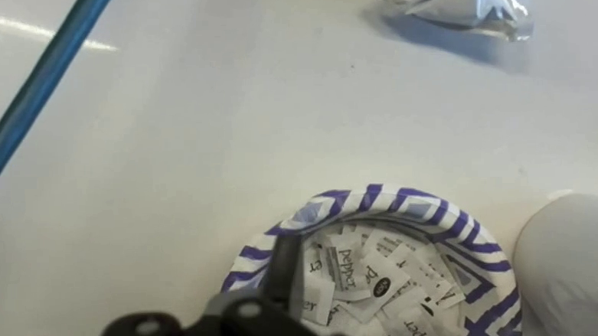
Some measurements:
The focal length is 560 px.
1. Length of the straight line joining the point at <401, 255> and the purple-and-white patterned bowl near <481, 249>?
~43 mm
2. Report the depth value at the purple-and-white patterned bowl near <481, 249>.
~253 mm
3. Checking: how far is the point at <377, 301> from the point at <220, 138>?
~116 mm
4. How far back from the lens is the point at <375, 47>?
~272 mm
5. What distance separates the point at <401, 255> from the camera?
~281 mm
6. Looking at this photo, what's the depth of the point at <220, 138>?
~284 mm
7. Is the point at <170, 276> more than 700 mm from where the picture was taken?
no
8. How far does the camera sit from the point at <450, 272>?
~288 mm
